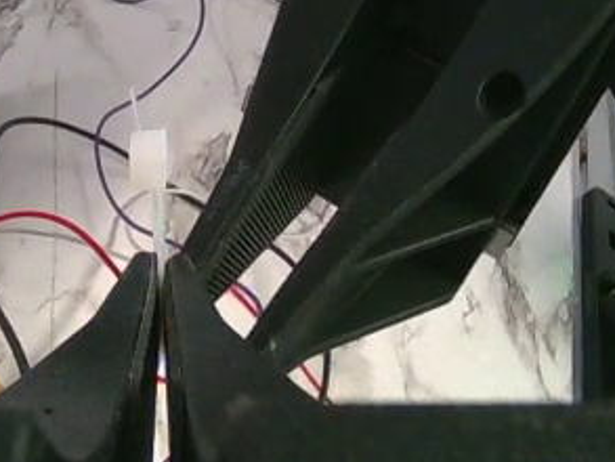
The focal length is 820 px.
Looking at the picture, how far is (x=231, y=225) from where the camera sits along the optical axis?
0.170 m

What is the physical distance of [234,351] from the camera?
99 millimetres

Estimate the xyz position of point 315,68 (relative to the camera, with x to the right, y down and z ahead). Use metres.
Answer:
(0.002, -0.033, 0.169)

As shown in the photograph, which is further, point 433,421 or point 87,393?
point 87,393

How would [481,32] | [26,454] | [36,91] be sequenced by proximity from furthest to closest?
[36,91] > [481,32] > [26,454]

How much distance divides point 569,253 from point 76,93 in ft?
1.014

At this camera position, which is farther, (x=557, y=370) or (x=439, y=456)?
(x=557, y=370)

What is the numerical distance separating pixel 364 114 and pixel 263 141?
0.032 meters

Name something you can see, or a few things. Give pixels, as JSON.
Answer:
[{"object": "white zip tie", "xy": [147, 169]}]

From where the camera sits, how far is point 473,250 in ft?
0.676

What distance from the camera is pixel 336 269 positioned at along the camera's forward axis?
0.545 feet

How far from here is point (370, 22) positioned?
0.575 feet

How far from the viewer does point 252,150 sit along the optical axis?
0.171 m

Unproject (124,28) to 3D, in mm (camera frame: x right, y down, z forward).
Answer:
(-88, -98, 385)

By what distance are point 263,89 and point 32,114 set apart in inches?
7.23

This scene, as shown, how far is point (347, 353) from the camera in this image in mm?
359

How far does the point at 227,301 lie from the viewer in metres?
0.335

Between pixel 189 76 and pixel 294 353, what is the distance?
24.2cm
